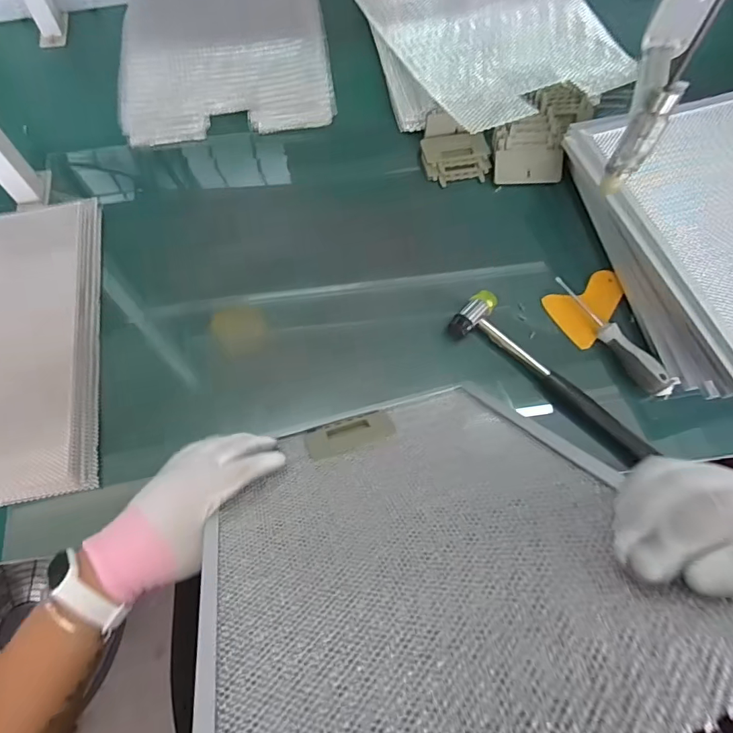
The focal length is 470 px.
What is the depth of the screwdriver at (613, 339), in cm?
51.9
